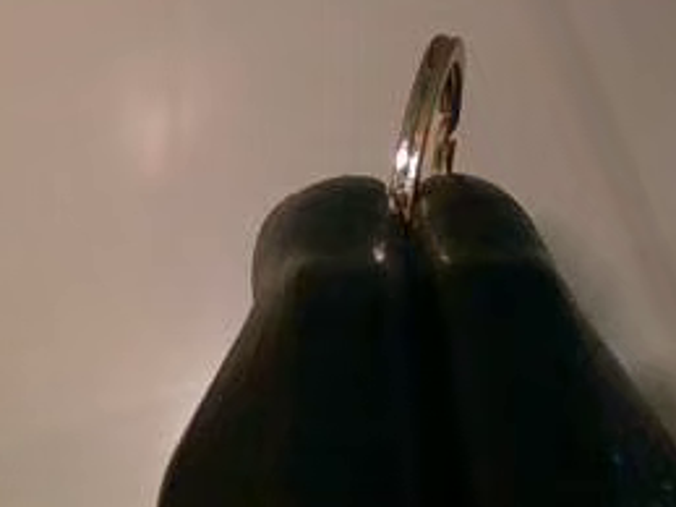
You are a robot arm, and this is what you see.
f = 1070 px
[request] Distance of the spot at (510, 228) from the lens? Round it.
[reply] Approximately 8 centimeters
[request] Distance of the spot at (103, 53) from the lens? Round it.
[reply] Approximately 81 centimeters
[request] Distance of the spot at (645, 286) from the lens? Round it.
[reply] Approximately 77 centimeters
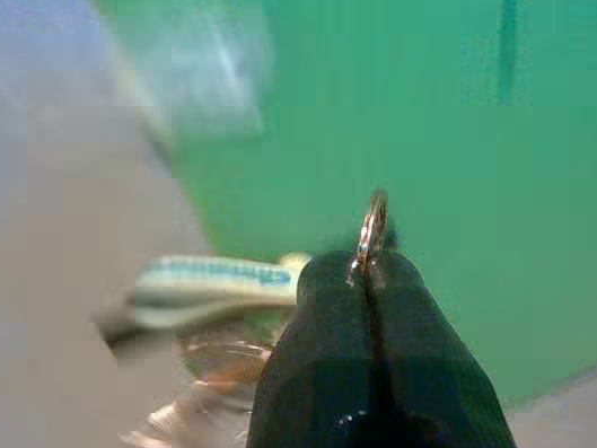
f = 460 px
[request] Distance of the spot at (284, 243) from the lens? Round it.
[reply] Approximately 11 centimeters
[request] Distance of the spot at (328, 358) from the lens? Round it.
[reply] Approximately 6 centimeters
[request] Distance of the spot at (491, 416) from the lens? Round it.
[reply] Approximately 6 centimeters
